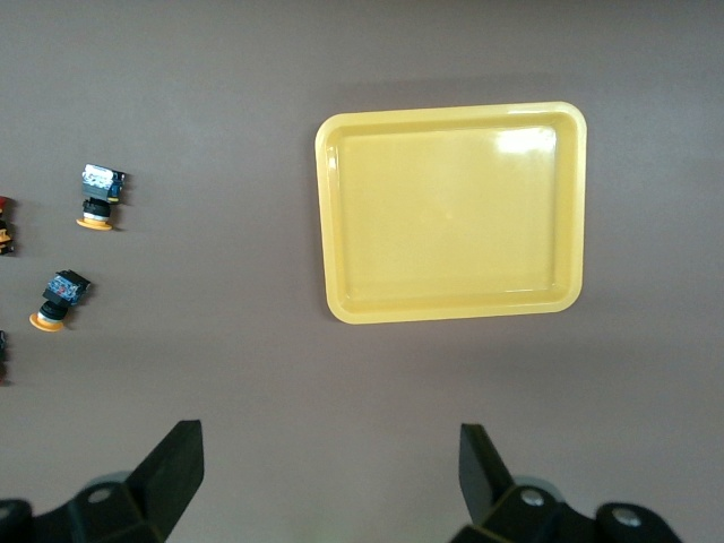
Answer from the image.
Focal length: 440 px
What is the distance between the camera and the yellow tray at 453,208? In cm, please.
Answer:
57.4 centimeters
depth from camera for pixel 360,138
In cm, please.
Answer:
56.0 centimeters
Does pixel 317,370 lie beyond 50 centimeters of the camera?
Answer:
Yes
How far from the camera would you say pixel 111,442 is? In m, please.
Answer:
0.631 meters
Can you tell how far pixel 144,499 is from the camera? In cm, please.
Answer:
11.2 centimeters
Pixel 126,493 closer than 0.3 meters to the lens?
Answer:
Yes
